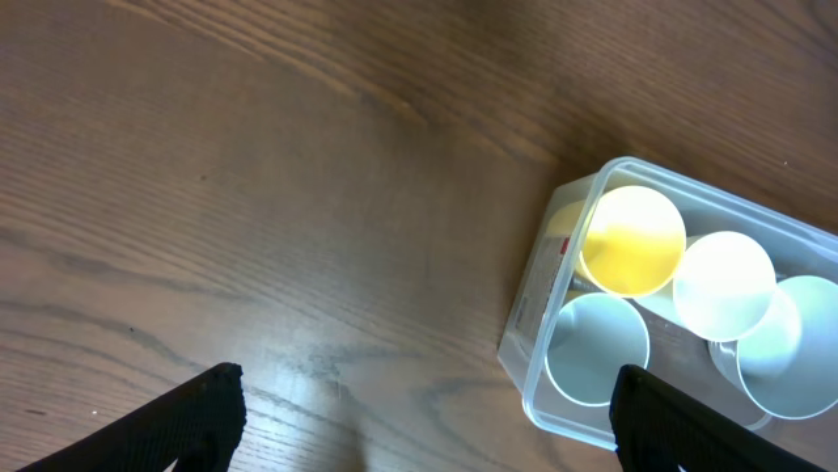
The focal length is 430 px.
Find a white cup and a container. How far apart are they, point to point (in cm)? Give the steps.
White cup: at (600, 333), depth ≈ 31.0 cm
Container: at (801, 248), depth ≈ 31.6 cm
Difference across the image ≈ 16.7 cm
Depth difference = 31.6 − 31.0 = 0.6 cm
Straight-line distance = √(difference across the image² + depth difference²) = √(16.7² + 0.6²) = 16.7 cm
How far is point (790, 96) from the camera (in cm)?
39.7
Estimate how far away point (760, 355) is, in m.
0.375
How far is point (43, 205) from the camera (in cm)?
31.7
